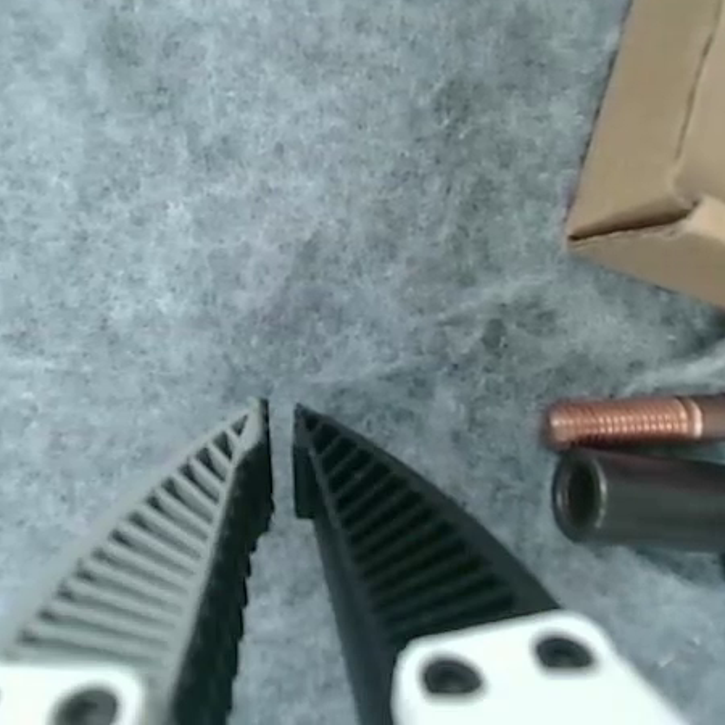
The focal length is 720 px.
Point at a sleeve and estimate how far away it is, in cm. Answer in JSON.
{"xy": [653, 503], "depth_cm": 13.4}
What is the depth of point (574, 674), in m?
0.075
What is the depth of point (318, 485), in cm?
10.8
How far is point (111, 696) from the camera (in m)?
0.071
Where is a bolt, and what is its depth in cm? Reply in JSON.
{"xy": [693, 419], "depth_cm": 14.3}
